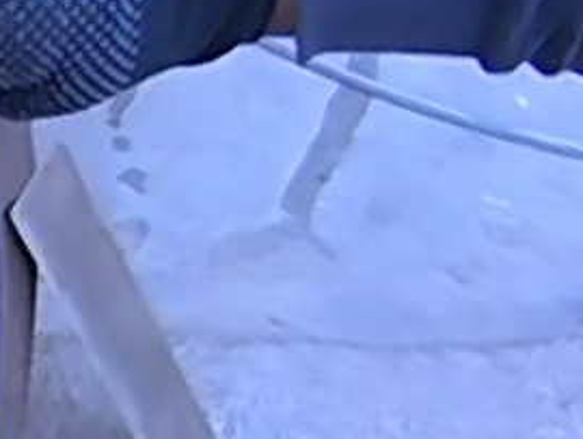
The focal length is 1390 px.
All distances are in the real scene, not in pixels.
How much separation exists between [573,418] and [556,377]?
0.050 m

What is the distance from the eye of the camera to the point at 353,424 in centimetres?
122.2

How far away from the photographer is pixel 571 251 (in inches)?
56.78

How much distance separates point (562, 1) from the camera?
371 mm

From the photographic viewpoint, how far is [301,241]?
140.3cm

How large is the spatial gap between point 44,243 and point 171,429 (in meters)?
0.202

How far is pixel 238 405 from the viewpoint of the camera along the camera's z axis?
1233 millimetres

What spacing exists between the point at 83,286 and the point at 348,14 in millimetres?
644

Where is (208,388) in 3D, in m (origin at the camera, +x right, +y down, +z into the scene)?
(-0.075, 0.152, 1.252)

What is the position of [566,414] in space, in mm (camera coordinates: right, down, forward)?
(246, 174, 1254)

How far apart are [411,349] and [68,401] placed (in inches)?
12.84

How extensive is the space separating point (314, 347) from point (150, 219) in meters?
0.226

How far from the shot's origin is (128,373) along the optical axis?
1.037 metres

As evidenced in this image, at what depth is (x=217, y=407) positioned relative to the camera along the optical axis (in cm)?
123.2

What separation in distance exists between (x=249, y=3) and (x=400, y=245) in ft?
3.420

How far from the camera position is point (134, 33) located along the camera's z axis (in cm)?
36.9

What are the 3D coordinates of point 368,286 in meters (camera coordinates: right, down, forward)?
(0.075, 0.066, 1.378)

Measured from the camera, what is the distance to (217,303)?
132.3 centimetres
